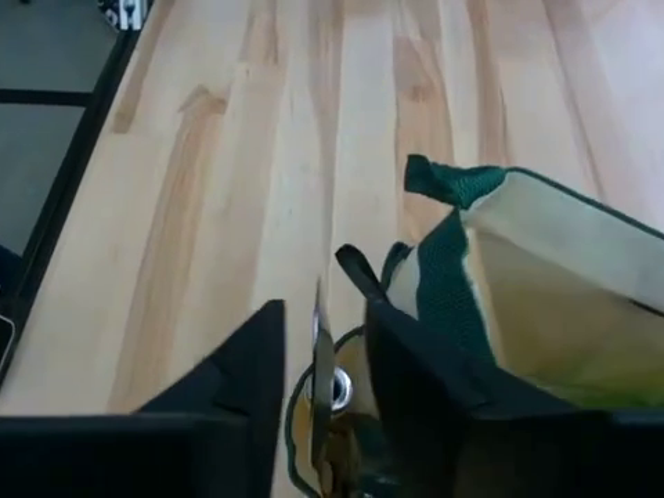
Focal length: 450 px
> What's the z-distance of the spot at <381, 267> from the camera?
11.5 inches from the camera.
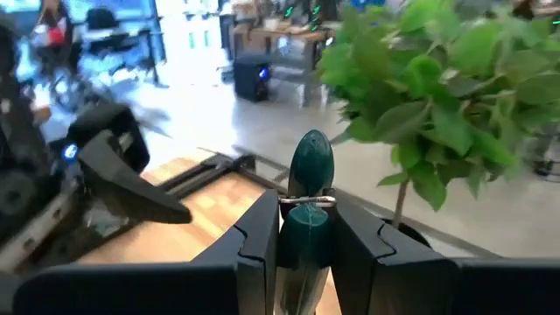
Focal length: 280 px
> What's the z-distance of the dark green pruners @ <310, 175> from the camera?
3.9 inches from the camera.
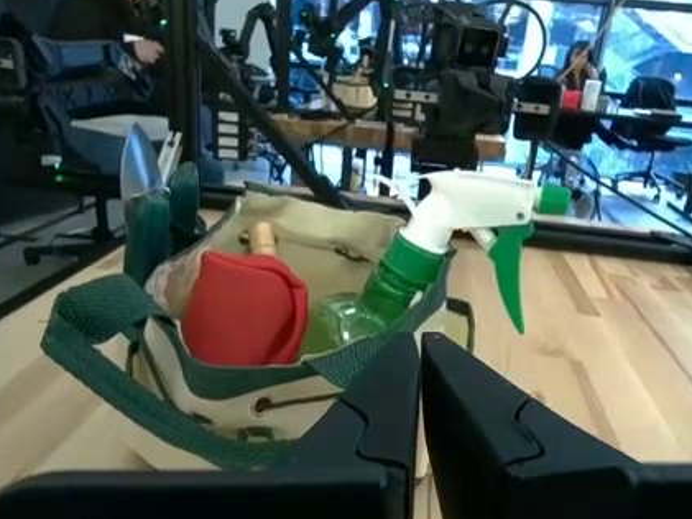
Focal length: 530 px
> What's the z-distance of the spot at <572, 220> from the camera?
31.8 inches from the camera.
